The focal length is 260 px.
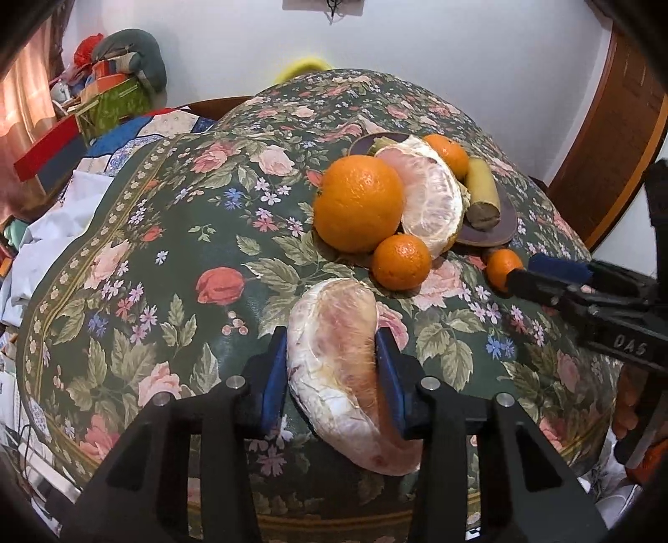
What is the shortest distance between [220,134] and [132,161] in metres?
0.134

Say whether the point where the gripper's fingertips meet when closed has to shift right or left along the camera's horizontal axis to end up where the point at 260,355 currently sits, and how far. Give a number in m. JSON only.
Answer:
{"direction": "left", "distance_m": 0.029}

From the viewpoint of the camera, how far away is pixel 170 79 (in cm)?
98.1

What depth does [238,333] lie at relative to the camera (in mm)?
117

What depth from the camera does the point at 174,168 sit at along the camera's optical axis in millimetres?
238

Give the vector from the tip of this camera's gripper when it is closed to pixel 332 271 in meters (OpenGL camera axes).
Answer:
(-0.002, 0.034, -0.031)

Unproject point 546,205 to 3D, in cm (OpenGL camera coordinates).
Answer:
(36.5, 11.0, -32.0)

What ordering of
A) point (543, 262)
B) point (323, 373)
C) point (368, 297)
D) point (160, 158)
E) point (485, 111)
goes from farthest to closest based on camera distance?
point (485, 111)
point (160, 158)
point (543, 262)
point (368, 297)
point (323, 373)

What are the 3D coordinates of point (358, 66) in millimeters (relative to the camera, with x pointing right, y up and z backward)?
(131, 1138, -1107)

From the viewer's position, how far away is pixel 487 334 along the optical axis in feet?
0.463

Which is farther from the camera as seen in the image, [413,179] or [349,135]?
[349,135]

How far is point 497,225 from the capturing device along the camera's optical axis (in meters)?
0.218

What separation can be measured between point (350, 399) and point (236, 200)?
156mm

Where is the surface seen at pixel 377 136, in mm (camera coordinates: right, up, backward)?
(52, 161, -279)

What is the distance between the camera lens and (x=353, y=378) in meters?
0.100

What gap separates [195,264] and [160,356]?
0.057 m

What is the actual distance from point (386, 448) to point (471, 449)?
0.059 m

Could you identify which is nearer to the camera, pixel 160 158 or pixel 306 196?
pixel 306 196

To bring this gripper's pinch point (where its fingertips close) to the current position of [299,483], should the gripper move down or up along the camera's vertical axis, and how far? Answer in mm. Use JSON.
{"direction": "down", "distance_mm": 56}

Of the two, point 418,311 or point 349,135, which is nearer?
point 418,311

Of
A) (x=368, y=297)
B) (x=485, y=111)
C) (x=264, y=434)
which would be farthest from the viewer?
(x=485, y=111)

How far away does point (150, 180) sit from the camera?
0.234 m

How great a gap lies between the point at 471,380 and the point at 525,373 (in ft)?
0.153

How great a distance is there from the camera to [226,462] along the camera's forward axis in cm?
4.4

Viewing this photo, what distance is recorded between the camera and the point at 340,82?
491 mm

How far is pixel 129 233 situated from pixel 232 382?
19.9cm

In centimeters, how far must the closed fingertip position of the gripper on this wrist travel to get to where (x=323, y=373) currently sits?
3.6
